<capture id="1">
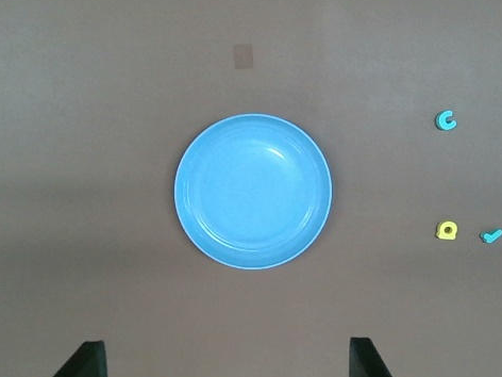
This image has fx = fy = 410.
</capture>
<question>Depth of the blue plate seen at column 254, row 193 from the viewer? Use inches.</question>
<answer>21.2 inches</answer>
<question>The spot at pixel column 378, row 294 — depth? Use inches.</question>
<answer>22.5 inches</answer>
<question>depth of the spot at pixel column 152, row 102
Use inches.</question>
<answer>20.4 inches</answer>
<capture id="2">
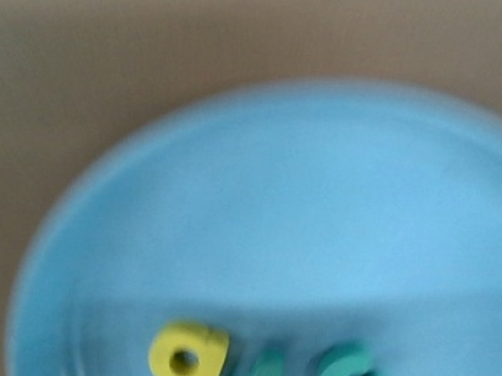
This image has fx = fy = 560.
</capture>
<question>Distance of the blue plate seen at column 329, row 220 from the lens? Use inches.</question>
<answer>6.9 inches</answer>
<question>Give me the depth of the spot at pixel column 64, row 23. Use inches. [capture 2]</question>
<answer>6.6 inches</answer>
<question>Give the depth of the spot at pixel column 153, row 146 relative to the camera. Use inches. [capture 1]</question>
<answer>20.8 inches</answer>
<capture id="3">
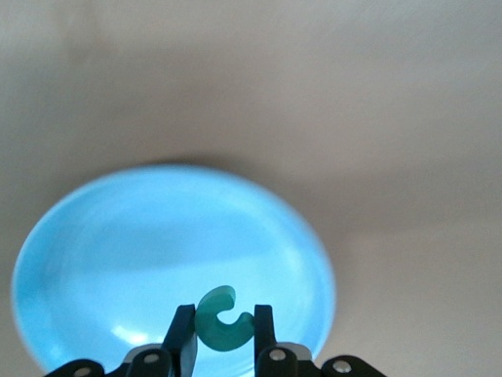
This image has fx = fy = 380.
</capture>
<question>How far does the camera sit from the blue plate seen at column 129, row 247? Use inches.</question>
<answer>9.5 inches</answer>
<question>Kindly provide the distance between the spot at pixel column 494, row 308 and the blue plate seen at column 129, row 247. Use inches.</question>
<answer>10.6 inches</answer>
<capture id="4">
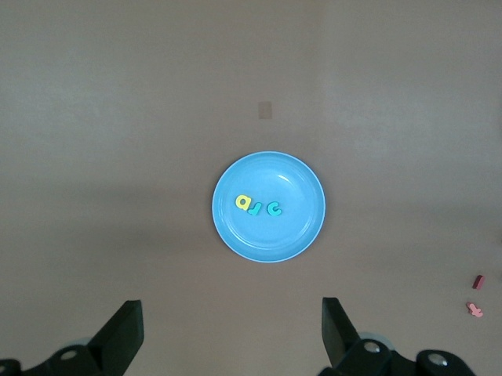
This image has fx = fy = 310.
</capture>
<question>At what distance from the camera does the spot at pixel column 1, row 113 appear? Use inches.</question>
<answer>20.9 inches</answer>
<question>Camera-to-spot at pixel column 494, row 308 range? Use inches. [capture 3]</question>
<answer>11.2 inches</answer>
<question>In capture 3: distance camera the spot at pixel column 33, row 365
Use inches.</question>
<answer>11.2 inches</answer>
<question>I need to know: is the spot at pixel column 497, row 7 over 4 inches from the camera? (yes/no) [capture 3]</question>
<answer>Yes</answer>
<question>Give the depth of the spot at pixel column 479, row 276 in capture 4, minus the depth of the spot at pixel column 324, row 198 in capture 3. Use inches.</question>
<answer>13.2 inches</answer>
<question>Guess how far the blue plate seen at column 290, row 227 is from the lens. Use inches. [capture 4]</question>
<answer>21.9 inches</answer>
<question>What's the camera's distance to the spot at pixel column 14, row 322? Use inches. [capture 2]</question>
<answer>6.6 inches</answer>
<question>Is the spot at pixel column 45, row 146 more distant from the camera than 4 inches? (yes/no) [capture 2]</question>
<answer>Yes</answer>
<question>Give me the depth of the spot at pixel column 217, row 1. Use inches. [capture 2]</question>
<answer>6.4 inches</answer>
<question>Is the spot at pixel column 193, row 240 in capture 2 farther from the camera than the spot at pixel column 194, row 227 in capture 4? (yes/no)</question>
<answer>No</answer>
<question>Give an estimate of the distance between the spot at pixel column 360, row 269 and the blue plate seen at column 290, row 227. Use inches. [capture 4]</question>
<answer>6.2 inches</answer>
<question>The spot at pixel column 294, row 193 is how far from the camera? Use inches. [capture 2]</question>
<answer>6.8 inches</answer>
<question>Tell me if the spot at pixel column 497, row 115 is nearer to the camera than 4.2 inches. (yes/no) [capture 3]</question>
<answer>No</answer>
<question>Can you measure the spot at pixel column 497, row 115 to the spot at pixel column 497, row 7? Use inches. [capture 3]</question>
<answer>2.4 inches</answer>
